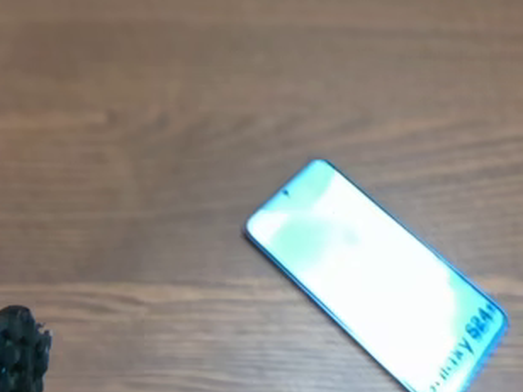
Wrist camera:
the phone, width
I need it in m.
0.073 m.
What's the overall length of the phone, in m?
0.159 m.
